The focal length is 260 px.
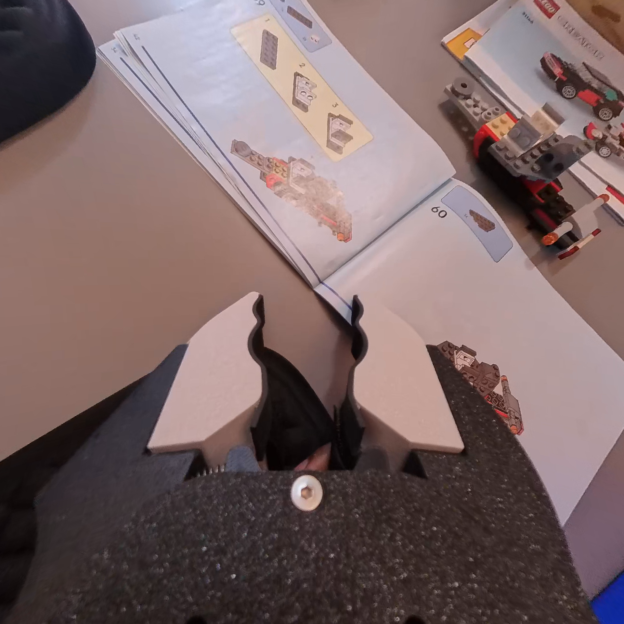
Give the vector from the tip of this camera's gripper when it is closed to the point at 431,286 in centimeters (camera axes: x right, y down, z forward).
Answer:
(7.5, -0.7, 1.7)

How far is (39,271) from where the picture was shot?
0.438ft

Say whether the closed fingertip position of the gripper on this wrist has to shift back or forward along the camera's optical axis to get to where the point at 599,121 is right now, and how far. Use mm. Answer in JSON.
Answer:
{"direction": "forward", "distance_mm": 62}

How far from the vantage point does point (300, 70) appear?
177 millimetres

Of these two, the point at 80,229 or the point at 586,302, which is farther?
the point at 586,302

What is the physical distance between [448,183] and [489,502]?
0.607ft

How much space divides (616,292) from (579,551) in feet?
0.539

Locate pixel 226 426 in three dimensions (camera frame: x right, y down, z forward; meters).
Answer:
(-0.021, 0.029, 0.065)

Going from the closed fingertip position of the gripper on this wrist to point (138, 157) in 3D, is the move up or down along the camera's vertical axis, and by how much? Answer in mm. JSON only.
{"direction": "up", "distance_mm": 81}

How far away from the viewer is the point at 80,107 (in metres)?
0.151

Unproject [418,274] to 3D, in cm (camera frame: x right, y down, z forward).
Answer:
(6.5, -2.3, 16.1)

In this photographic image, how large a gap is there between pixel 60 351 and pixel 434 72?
29.8 centimetres

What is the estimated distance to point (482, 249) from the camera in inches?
6.65

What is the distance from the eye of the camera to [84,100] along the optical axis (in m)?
0.153

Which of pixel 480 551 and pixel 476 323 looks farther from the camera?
pixel 476 323

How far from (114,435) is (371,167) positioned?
0.185 metres

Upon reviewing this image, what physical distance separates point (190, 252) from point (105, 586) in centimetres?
13.6

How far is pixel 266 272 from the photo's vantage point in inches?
5.98

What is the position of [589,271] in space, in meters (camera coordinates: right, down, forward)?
(0.193, -0.028, 0.182)

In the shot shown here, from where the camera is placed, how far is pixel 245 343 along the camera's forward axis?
9.2 centimetres

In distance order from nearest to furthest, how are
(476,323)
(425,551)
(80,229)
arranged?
1. (425,551)
2. (80,229)
3. (476,323)

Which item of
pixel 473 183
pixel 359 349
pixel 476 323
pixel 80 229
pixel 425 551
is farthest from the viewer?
pixel 473 183

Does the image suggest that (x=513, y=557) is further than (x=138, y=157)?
No

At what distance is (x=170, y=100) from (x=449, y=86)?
18.6 centimetres

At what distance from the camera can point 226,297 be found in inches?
5.72

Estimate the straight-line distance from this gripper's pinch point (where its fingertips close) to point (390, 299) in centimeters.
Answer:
5.0

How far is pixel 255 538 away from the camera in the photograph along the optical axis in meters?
0.044
